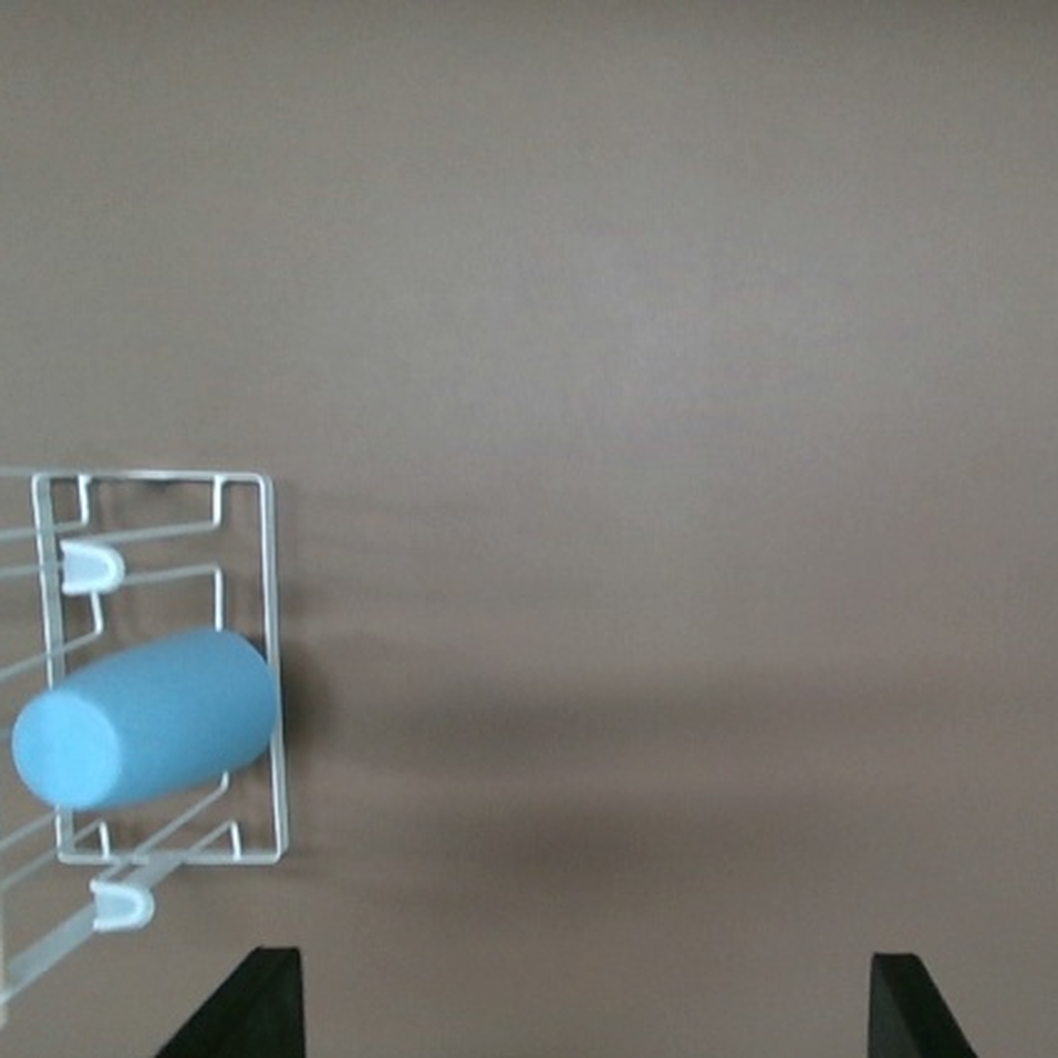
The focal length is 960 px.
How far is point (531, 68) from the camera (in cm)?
51.6
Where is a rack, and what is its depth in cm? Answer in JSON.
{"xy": [102, 576], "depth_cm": 39.8}
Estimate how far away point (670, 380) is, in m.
0.54
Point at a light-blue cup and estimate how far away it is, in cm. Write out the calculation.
Position in the image: (174, 712)
Edge pixels: (19, 765), (272, 680)
Size in pixels = √((272 − 19)² + (765 − 680)²) = 267 px
Real size ≈ 13.3 cm
Depth = focal length × real size ÷ size in pixels = 960 × 13.3 ÷ 267 = 47.8 cm
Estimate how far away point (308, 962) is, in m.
0.58
